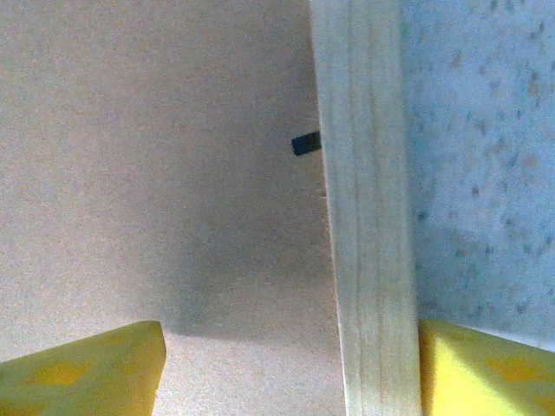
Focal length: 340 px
Prompt: Need depth of pixel (x=95, y=29) from the camera. No need to be exact. Answer in a sentence.
Response: From the look of it, pixel (x=95, y=29) is 11 cm from the camera.

Prompt: what depth is pixel (x=435, y=295) at
No need to be exact. Answer in a sentence.
Response: Relative to the camera, pixel (x=435, y=295) sits at a depth of 10 cm.

Prompt: how far between pixel (x=198, y=136) and pixel (x=156, y=231)
No need to be exact. Answer in a sentence.
Response: Measured point to point, pixel (x=198, y=136) and pixel (x=156, y=231) are 3 cm apart.

Prompt: Depth reading at pixel (x=156, y=231)? No need to be exact. Answer in a sentence.
Response: From the viewpoint of this photo, pixel (x=156, y=231) is 11 cm away.

Prompt: For this image, is pixel (x=309, y=394) less than 20 cm away from the camera?
Response: Yes

Prompt: Say the depth of pixel (x=117, y=205). No need to be exact. Answer in a sentence.
Response: Relative to the camera, pixel (x=117, y=205) sits at a depth of 11 cm.

Prompt: Tell me how far into the scene pixel (x=301, y=198) sits, measured from the camera. No need to be exact. Tell me briefly.
Response: Pixel (x=301, y=198) has a depth from the camera of 10 cm.

